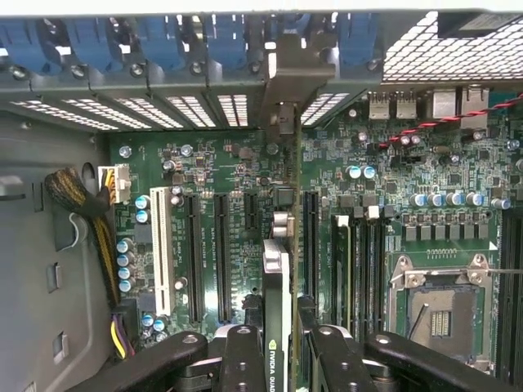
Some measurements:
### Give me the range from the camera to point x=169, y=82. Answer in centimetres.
Its depth is about 11.2 cm.

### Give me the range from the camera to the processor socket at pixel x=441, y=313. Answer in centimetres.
Its depth is about 23.2 cm.

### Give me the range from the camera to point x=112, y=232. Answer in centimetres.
Its depth is about 21.9 cm.

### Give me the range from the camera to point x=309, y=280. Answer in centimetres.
Its depth is about 22.7 cm.

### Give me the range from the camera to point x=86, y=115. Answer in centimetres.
Its depth is about 15.4 cm.

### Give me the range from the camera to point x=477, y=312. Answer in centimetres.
Its depth is about 23.4 cm.

